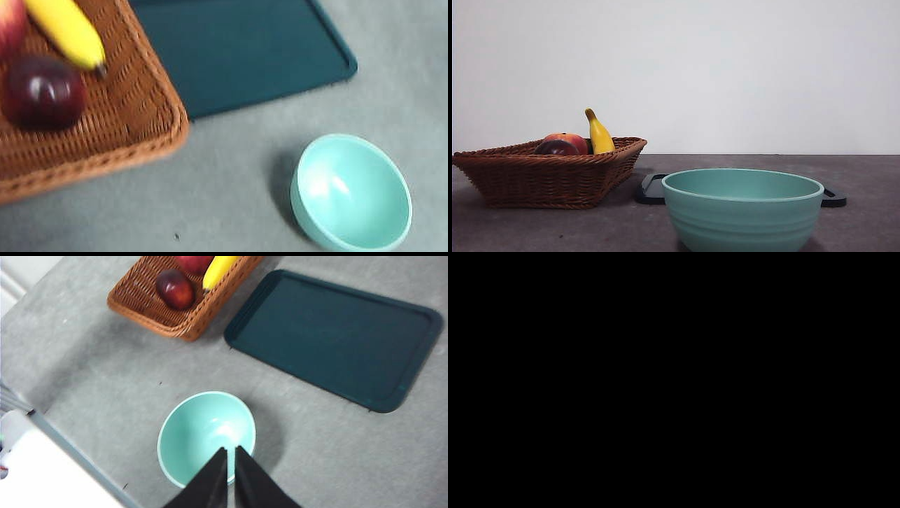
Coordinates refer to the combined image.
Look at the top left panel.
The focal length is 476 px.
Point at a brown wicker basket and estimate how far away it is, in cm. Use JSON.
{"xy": [138, 113], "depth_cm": 42.5}
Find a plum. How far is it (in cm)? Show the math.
Position in the image: (41, 94)
Endpoints: (43, 55), (43, 130)
Apparent span = 130 - 55 = 75 px
Actual span ~ 5.8 cm
Distance from the camera = focal length * actual span / apparent span = 476 * 5.8 / 75 = 36.8 cm
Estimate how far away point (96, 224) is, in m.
0.393
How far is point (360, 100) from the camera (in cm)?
58.6
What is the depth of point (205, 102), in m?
0.490
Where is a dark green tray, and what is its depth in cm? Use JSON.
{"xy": [238, 45], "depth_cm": 54.9}
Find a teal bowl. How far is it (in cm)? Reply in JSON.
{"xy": [351, 194], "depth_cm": 50.0}
